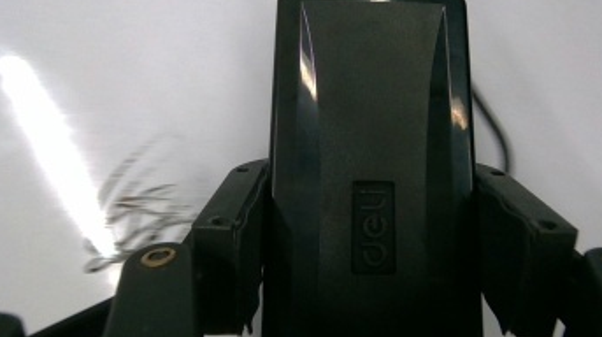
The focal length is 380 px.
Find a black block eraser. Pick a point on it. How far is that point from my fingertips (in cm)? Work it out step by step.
Where the fingertips would meet: at (356, 181), depth ≈ 11.2 cm
Black block eraser: at (367, 186), depth ≈ 8.2 cm
Forward = object depth - fingertip depth = 8.2 - 11.2 = -3.0 cm
Right of the fingertips ≈ 0.0 cm
Down from the fingertips ≈ -0.1 cm
Distance = √(forward² + right² + down²) = √((-3.0)² + 0.0² + (-0.1)²) = 3.0 cm
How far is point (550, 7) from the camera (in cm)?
14.8
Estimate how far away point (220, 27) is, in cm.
12.6
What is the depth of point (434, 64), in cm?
8.8
